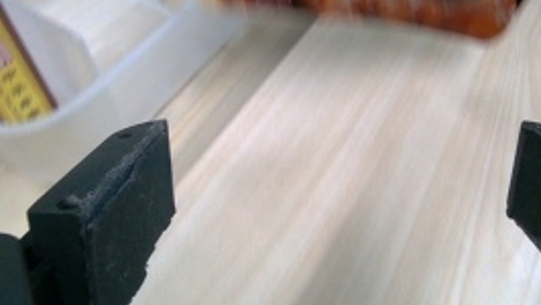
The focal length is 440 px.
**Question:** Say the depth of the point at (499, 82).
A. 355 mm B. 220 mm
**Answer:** B.

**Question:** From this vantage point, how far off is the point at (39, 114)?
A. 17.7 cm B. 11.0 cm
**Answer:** A.

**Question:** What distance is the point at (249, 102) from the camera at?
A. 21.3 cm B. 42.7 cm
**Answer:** A.

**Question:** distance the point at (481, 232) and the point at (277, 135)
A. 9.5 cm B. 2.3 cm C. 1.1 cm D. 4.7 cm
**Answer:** A.

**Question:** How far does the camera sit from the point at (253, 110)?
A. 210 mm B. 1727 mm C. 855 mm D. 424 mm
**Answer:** A.

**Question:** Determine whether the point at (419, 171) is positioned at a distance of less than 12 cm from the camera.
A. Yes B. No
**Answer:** B.

